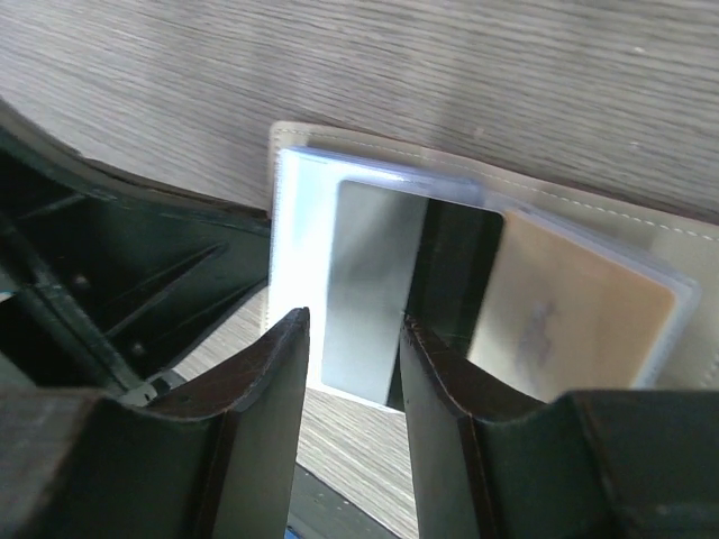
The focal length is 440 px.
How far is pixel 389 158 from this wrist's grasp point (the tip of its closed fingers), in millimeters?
59

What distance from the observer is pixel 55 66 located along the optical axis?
243 mm

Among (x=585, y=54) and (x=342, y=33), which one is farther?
(x=342, y=33)

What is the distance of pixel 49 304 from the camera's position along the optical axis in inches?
4.46

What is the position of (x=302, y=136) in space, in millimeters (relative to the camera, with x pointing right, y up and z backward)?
(-23, 52, -171)

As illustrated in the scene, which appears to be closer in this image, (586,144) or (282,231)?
(586,144)

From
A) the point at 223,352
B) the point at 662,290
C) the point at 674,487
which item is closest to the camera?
the point at 674,487

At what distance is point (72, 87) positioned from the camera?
241mm

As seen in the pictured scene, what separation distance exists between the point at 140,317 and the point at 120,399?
0.027 metres

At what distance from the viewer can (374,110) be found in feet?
0.500

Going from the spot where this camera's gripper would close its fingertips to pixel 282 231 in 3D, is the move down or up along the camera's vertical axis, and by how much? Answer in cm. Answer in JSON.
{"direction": "up", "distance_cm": 3.1}

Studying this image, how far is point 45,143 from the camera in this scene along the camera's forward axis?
0.116 metres

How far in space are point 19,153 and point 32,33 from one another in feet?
0.676

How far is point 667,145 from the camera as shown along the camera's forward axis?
0.370 feet

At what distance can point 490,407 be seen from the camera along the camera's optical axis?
7.1 centimetres

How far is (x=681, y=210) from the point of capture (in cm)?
11.6

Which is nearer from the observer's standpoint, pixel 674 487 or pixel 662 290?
pixel 674 487

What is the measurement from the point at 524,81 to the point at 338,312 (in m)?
0.097

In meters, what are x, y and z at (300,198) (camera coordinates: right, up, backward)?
(-0.020, 0.024, -0.149)

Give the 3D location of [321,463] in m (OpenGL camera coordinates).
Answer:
(-0.021, -0.103, -0.232)

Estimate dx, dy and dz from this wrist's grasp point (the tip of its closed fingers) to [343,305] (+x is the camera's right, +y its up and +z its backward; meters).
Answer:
(-0.004, 0.004, -0.013)

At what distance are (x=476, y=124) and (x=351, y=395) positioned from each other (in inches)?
4.50

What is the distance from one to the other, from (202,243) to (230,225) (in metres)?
0.011

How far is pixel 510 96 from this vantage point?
12.9cm

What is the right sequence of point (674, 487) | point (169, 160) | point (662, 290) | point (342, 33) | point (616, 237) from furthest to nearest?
point (169, 160) > point (342, 33) > point (616, 237) > point (662, 290) > point (674, 487)

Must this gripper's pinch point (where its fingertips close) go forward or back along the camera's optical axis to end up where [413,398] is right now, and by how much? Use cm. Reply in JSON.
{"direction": "back", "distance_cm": 4.0}

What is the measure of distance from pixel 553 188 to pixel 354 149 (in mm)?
70
